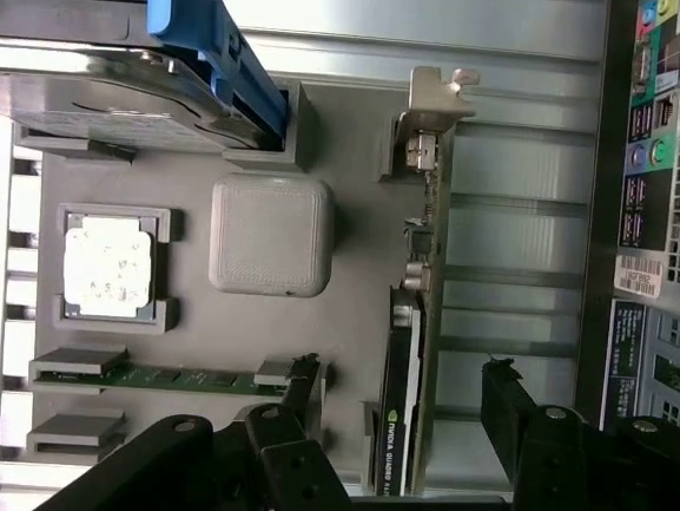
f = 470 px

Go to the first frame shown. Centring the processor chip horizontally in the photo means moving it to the right.
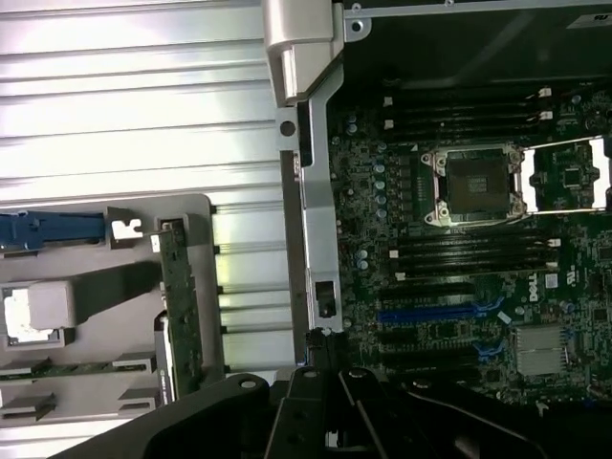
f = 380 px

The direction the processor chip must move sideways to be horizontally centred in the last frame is left.
